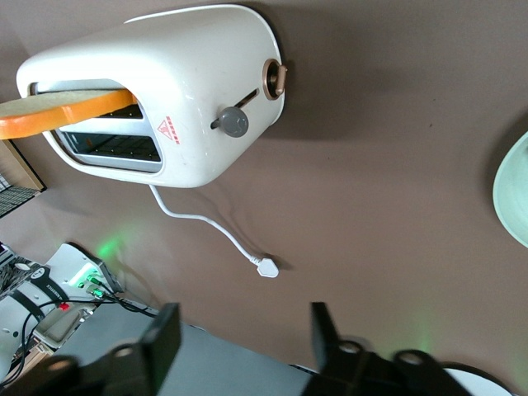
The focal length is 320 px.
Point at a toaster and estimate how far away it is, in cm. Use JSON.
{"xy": [202, 69], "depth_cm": 23.7}
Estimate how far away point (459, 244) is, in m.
0.39
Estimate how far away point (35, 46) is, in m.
0.51
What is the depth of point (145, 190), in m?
0.62
